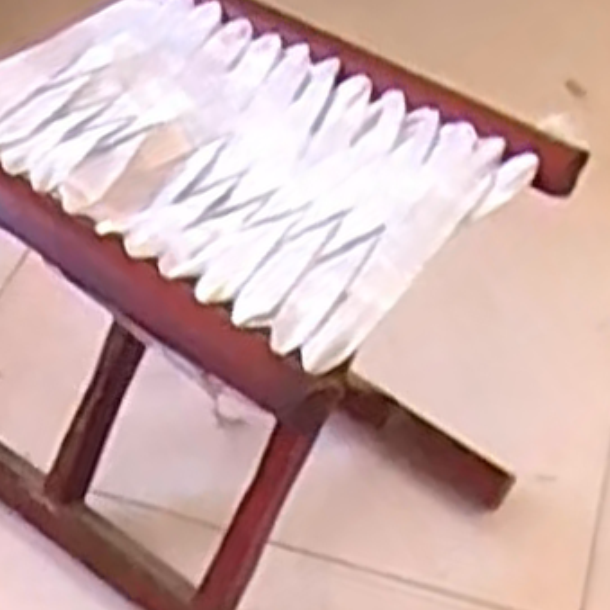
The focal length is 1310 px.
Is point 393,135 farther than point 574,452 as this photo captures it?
No

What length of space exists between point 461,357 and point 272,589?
0.947ft

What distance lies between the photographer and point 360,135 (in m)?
0.724

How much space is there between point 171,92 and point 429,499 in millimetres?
349

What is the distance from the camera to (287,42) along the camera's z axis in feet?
2.505

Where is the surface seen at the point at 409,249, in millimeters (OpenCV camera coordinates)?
(52, -28, 662)

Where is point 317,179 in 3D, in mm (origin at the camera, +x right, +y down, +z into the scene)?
(7, -68, 708)

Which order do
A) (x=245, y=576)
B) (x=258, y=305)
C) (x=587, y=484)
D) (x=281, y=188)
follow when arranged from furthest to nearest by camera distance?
1. (x=587, y=484)
2. (x=245, y=576)
3. (x=281, y=188)
4. (x=258, y=305)

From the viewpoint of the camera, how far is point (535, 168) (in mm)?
695

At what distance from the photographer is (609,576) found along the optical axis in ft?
2.852

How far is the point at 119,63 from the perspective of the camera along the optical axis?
2.465 feet

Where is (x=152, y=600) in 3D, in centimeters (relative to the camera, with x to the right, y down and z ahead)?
(-9.7, 18.8, 82.9)

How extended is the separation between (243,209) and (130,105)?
0.332ft

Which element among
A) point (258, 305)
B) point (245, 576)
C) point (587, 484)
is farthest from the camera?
point (587, 484)

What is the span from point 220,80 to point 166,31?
0.160 feet

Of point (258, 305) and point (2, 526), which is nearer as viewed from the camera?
point (258, 305)

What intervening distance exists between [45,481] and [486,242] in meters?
0.410

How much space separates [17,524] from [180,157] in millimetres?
313

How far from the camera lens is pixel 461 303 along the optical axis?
1066 mm

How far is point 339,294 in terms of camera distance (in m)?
0.645

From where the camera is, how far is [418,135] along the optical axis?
0.716 metres

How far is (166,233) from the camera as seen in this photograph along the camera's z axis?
66.7cm

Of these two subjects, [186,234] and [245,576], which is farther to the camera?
[245,576]
